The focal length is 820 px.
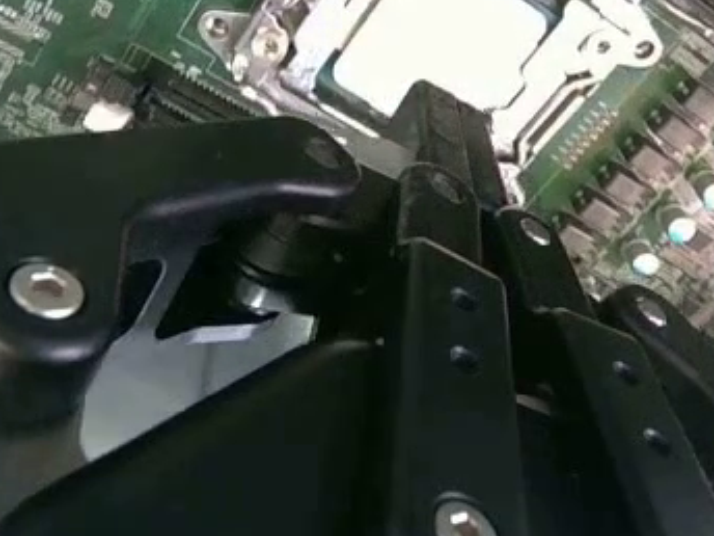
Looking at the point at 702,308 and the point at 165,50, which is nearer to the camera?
the point at 165,50

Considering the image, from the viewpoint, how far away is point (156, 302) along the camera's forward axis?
3.82 inches

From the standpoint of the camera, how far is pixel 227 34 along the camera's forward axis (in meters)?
0.20

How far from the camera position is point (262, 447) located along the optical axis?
0.07m

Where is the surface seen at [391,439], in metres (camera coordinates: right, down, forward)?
(0.003, 0.014, 0.072)

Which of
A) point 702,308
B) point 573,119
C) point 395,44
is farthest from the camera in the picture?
point 702,308

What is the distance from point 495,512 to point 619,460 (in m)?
0.02

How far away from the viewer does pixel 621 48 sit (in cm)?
20.5

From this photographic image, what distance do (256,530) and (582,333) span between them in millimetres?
49

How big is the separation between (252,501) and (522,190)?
18.0 cm

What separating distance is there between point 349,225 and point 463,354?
0.03 metres

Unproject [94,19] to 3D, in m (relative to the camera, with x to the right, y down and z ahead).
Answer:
(-0.066, -0.062, 0.201)

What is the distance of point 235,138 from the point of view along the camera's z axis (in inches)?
4.11

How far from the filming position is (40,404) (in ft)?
0.24

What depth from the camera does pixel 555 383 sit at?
0.315 feet

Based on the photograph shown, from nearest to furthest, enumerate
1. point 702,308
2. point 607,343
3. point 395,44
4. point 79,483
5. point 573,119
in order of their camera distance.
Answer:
1. point 79,483
2. point 607,343
3. point 395,44
4. point 573,119
5. point 702,308

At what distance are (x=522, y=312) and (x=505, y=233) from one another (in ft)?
0.06

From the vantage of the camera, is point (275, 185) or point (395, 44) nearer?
point (275, 185)

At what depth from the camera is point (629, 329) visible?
11.3 centimetres

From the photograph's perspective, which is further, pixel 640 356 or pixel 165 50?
pixel 165 50

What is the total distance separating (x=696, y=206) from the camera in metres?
0.24

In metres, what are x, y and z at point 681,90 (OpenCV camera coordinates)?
(0.088, -0.048, 0.214)

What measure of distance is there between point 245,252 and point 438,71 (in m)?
0.11
